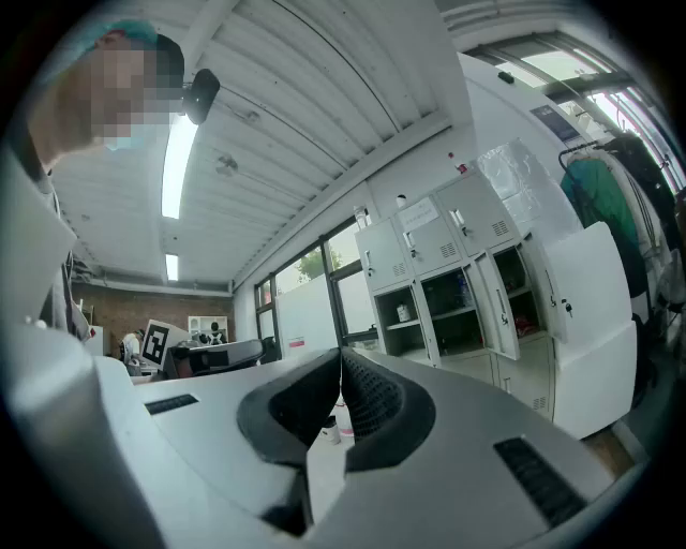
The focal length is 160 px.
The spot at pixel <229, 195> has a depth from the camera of 1.73 metres.
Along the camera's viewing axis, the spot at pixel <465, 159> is 1.04 metres out.
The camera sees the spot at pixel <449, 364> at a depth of 0.66 metres.
